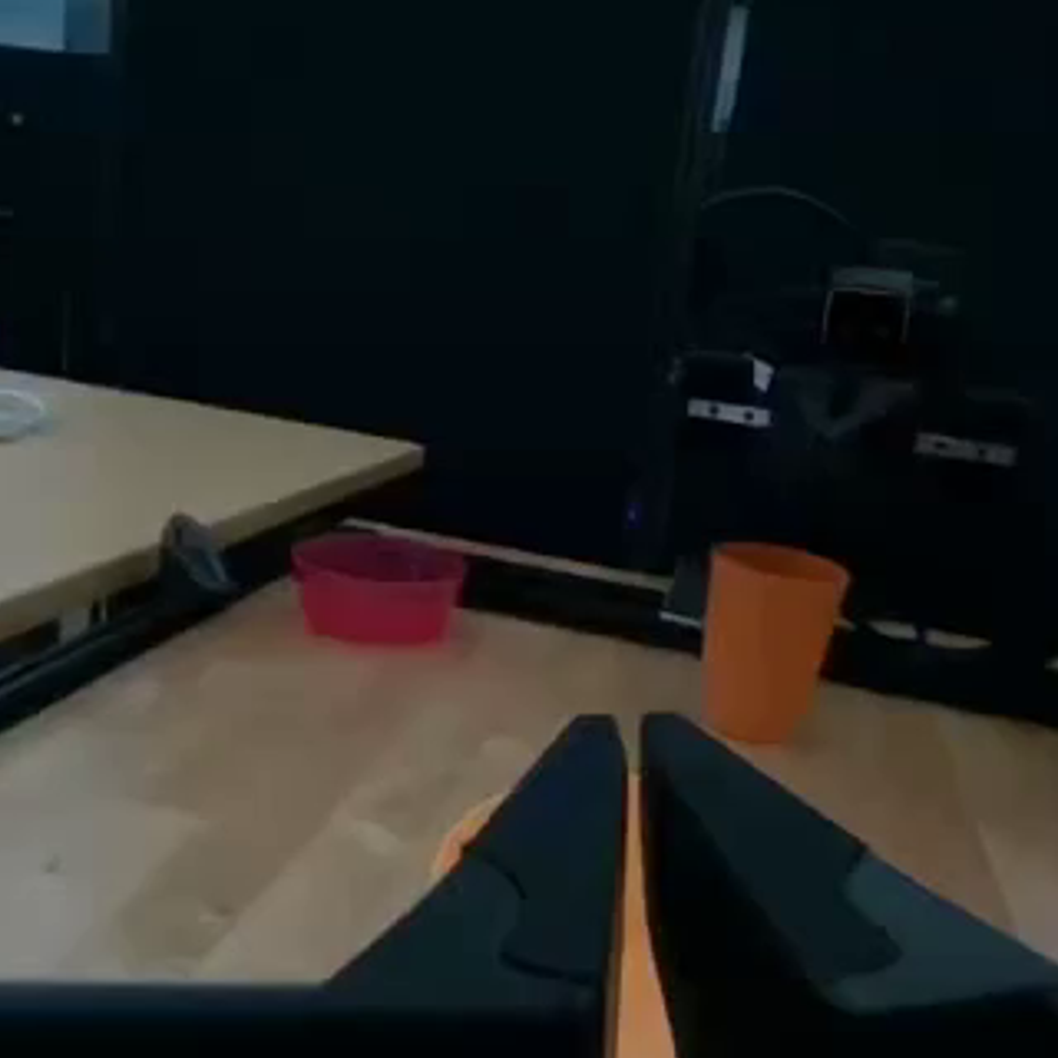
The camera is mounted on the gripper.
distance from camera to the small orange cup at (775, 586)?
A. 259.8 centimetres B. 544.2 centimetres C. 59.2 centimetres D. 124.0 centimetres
C
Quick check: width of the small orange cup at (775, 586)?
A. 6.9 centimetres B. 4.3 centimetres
A
